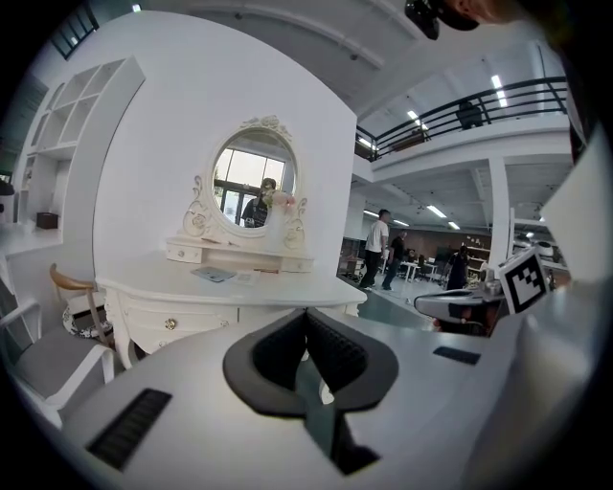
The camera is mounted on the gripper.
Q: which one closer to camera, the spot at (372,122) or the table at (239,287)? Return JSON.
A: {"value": "table at (239,287)"}
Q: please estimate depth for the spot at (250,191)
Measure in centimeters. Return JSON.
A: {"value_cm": 73.5}
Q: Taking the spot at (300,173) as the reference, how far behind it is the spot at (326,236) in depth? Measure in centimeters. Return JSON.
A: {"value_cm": 15.0}
